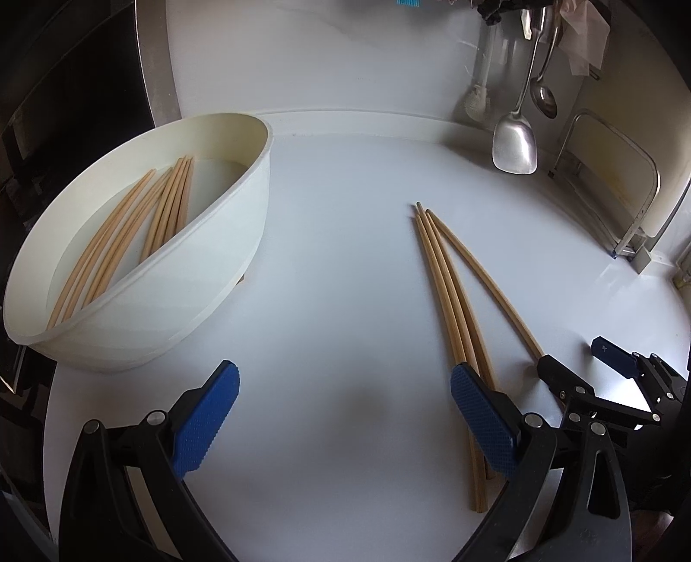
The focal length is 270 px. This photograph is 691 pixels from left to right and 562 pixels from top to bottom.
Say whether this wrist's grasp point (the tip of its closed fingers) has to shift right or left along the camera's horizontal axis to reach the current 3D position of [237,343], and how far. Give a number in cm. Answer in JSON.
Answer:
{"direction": "left", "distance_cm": 6.8}

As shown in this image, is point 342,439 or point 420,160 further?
point 420,160

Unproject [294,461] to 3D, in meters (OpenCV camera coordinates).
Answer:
(-0.027, 0.090, 0.115)

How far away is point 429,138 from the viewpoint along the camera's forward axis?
1.190 ft

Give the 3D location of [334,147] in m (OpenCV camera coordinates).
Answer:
(-0.015, -0.193, 0.326)

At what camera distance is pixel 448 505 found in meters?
0.100

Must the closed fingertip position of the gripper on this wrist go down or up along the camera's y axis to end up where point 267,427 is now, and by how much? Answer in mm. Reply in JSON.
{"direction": "down", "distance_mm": 41}

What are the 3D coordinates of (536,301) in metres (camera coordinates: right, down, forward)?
(0.163, 0.011, 0.185)

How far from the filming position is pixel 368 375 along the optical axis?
0.485 ft

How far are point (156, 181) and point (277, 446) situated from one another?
0.966ft

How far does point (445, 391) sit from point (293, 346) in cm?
9.6

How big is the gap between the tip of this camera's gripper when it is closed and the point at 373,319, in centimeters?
4.7

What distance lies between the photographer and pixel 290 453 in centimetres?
11.8

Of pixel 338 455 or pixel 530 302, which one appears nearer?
pixel 338 455

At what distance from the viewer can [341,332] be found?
0.540ft

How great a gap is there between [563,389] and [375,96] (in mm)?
417

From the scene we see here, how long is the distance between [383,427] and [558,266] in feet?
0.795

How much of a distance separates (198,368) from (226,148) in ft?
0.754

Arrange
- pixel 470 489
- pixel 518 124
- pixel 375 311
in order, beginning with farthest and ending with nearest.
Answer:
pixel 518 124
pixel 375 311
pixel 470 489

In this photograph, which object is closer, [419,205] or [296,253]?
[296,253]

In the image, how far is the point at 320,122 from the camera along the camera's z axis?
0.345 m

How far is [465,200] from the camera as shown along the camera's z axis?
0.870 ft

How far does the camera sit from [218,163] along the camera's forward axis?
0.814ft

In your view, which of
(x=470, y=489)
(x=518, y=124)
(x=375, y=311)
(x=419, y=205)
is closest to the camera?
(x=470, y=489)

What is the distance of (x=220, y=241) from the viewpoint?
0.125 metres

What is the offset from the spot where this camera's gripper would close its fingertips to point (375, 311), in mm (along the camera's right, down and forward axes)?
(20, -20, 44)

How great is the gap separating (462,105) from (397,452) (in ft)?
1.504
